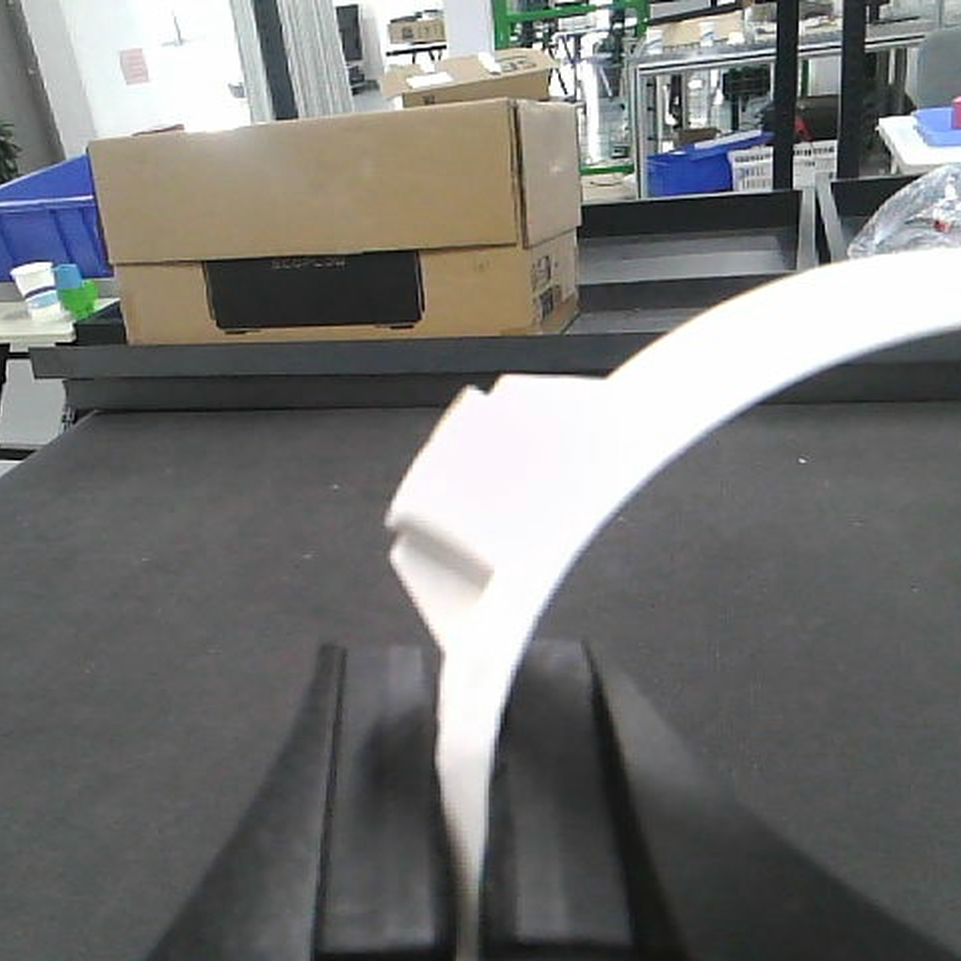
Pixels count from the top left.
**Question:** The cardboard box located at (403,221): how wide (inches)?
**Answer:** Around 8.6 in, I'd say.

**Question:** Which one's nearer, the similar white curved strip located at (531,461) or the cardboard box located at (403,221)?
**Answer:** Pretty sure it's the similar white curved strip.

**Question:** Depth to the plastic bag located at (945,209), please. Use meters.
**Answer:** Its depth is about 0.999 m.

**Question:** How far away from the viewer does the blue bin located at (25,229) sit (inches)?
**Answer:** 66.8 in or so.

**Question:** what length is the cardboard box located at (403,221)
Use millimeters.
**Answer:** Looks like 518 mm.

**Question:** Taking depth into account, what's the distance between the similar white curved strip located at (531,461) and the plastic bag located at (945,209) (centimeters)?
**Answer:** That's roughly 104.8 cm.

